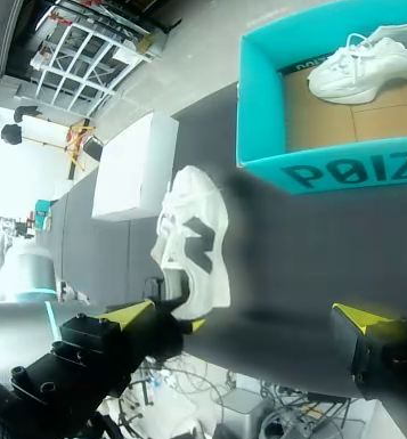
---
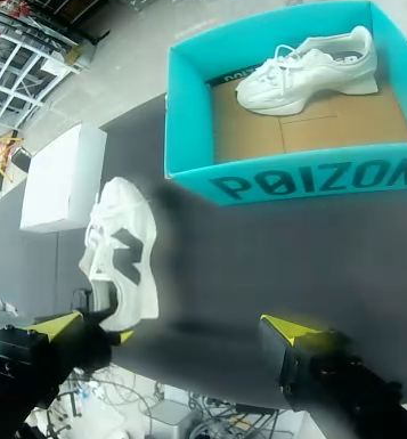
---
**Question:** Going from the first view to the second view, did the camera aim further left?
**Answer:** No.

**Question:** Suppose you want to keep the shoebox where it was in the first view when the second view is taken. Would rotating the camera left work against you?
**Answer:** No.

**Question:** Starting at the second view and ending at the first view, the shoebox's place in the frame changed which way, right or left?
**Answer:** Right.

